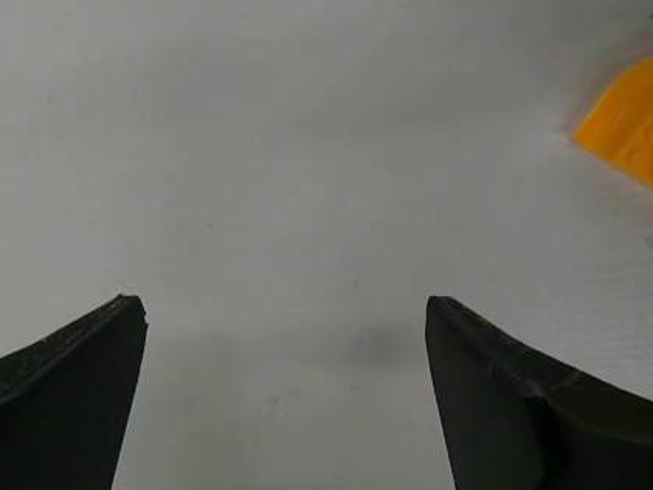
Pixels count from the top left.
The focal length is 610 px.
* **pixel (149, 425) camera range:** 25cm
* **camera range to pixel (169, 455):** 24cm
* **farther one between pixel (228, 479) and pixel (507, 180):** Pixel (228, 479)
* **viewer distance to pixel (328, 28):** 22cm
* **pixel (149, 425) distance from pixel (507, 180):** 17cm
* **pixel (196, 459) distance from viewpoint:** 24cm
* **pixel (624, 304) distance from lens:** 19cm
